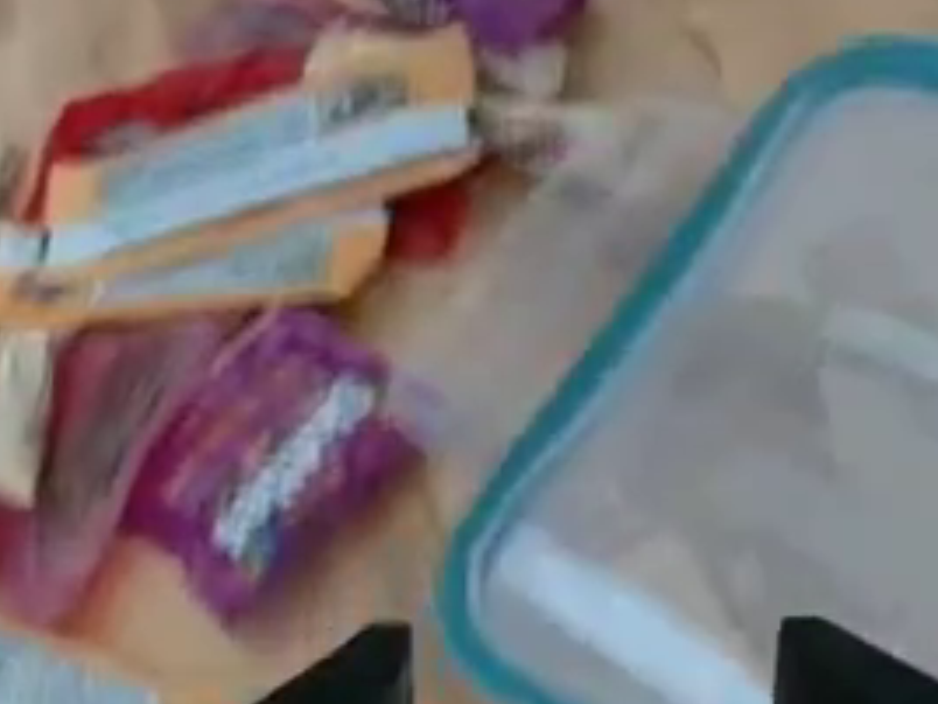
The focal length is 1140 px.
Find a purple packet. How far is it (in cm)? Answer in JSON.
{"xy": [278, 453], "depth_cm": 31.0}
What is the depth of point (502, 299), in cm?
33.1
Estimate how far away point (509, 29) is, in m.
0.351
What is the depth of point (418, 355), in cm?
33.0
